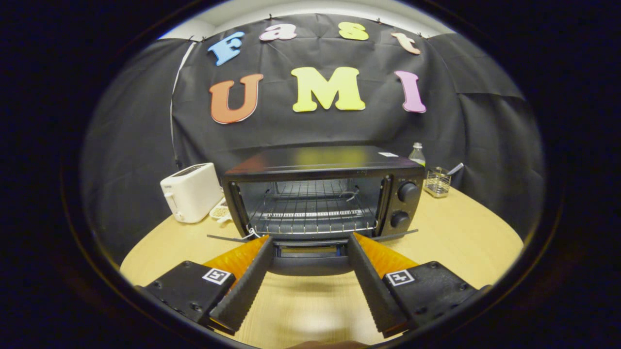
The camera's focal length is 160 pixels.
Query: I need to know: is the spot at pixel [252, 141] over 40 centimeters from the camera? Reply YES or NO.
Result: YES.
